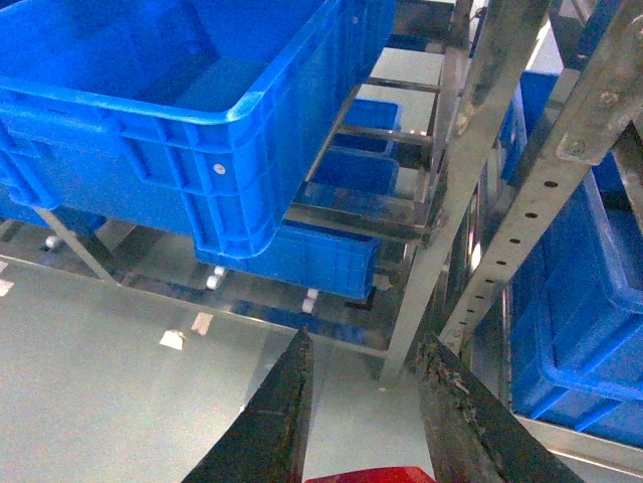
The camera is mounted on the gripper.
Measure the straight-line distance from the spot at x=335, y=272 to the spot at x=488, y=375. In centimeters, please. About 34.7 cm
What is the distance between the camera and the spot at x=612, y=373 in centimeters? About 48.2 cm
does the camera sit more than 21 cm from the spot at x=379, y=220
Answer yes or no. Yes
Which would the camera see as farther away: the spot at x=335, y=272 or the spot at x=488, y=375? The spot at x=335, y=272
